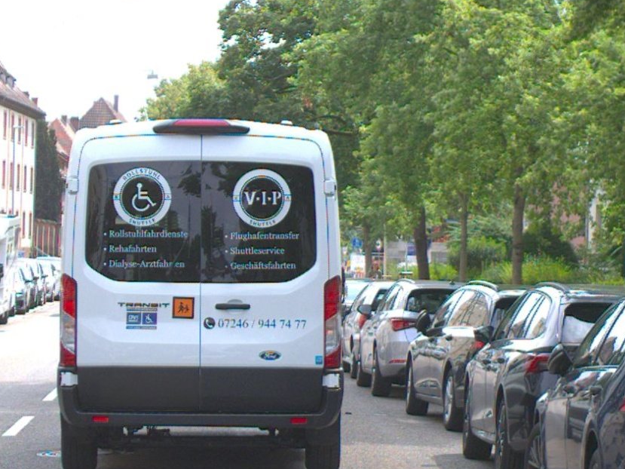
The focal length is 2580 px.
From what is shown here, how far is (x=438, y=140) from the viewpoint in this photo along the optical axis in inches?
2322

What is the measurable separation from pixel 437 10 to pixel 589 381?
42824 millimetres

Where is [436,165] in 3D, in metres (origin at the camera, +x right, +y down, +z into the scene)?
(2.86, -1.58, 59.56)

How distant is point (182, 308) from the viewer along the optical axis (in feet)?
56.3

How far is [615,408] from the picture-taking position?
13559 mm

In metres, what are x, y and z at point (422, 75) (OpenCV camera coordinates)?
(2.52, -3.63, 59.45)

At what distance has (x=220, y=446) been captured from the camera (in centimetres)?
1816

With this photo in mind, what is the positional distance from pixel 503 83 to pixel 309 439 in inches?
1509

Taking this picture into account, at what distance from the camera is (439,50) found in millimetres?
58875

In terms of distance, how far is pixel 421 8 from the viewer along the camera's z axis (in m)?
57.2

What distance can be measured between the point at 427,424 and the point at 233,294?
28.1 feet

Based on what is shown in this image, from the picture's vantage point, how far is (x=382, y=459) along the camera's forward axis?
2027 centimetres

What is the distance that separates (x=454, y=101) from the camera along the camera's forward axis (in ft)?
194

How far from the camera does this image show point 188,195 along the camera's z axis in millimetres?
17117

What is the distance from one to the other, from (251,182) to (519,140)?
38.1 metres

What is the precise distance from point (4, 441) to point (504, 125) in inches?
1342

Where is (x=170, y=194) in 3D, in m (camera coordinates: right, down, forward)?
(-0.94, -0.26, 17.11)
